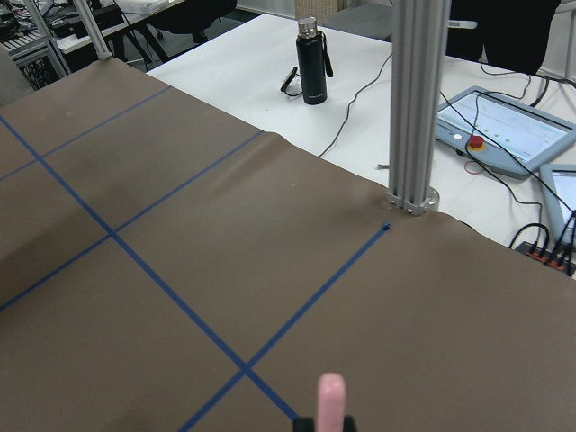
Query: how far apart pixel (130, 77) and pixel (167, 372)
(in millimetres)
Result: Looks like 1000 millimetres.
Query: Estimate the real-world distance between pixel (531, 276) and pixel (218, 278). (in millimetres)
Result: Best guess: 474 millimetres.
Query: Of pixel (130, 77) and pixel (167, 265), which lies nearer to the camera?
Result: Pixel (167, 265), it seems.
